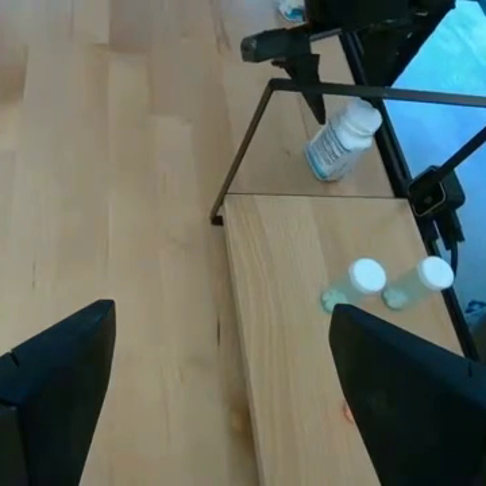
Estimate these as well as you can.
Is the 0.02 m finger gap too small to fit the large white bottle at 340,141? Yes.
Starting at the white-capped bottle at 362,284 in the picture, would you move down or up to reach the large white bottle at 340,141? Up.
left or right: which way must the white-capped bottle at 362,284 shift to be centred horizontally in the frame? Left.
